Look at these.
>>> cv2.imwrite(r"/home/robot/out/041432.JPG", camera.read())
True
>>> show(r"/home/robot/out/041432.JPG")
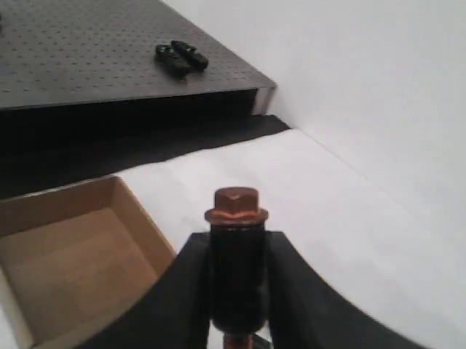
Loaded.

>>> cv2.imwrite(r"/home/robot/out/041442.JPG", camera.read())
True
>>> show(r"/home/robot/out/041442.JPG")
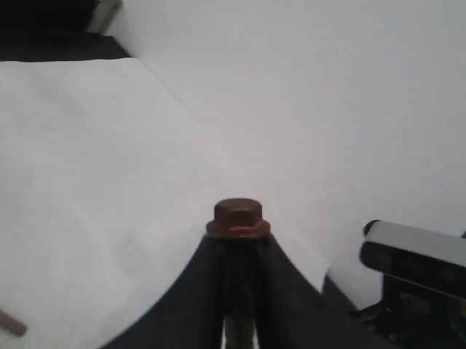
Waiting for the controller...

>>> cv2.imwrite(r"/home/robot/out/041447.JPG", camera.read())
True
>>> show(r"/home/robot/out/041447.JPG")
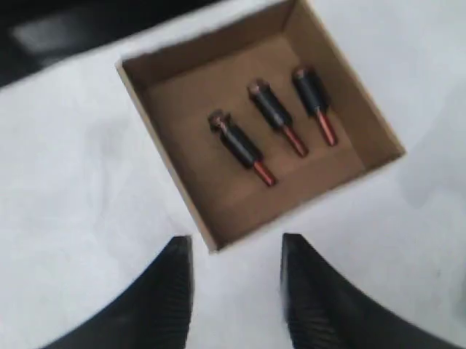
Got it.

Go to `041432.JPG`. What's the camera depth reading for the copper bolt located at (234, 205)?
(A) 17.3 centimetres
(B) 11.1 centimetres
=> (B) 11.1 centimetres
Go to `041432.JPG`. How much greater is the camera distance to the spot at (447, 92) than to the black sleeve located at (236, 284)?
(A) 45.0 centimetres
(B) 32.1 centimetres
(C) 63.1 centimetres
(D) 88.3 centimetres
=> (A) 45.0 centimetres
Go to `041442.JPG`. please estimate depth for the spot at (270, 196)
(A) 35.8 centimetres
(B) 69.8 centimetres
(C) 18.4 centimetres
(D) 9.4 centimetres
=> (B) 69.8 centimetres
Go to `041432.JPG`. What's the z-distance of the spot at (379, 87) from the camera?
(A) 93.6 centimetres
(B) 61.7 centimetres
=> (B) 61.7 centimetres
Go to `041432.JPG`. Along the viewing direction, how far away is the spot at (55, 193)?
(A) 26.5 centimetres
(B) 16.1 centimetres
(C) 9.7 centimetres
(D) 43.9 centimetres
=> (D) 43.9 centimetres
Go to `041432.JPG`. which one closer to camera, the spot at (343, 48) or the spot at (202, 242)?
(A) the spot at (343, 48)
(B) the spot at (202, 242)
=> (B) the spot at (202, 242)
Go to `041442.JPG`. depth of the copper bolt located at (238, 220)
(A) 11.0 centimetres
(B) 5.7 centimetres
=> (A) 11.0 centimetres
